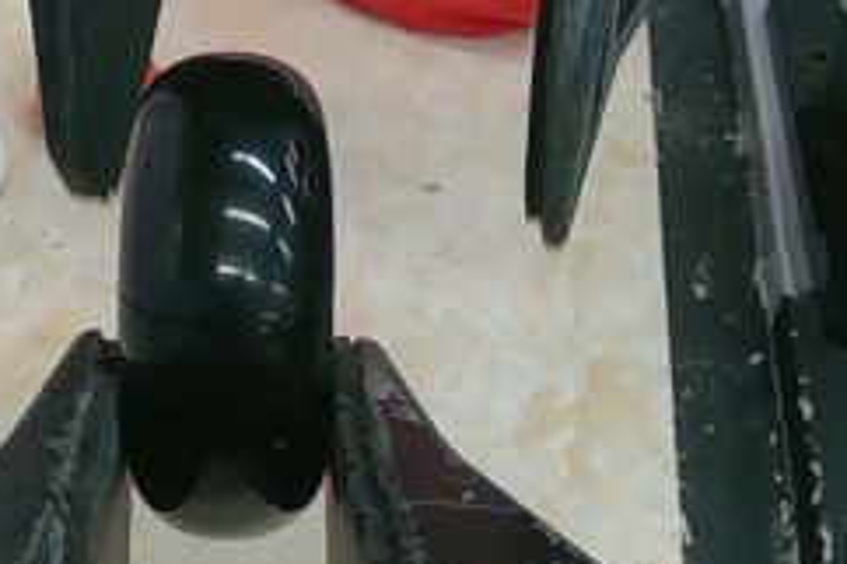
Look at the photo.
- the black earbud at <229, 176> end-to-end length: 4.6 centimeters
